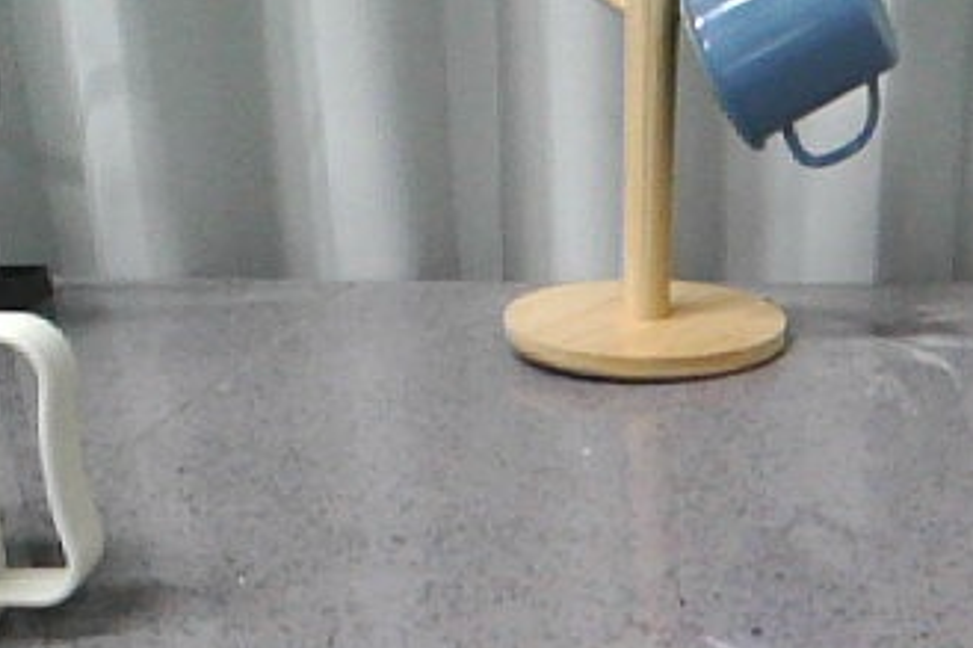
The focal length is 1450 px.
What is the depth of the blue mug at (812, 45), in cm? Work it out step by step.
Real span ≈ 7.1 cm
Opposite edges: (717, 93), (886, 9)
Apparent span = sqrt((886 - 717)^2 + (93 - 9)^2) = 189 px
Distance = focal length * real span / apparent span = 1450 * 7.1 / 189 = 54.5 cm
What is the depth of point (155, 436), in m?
0.54
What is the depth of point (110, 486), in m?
0.50
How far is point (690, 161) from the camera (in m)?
0.76
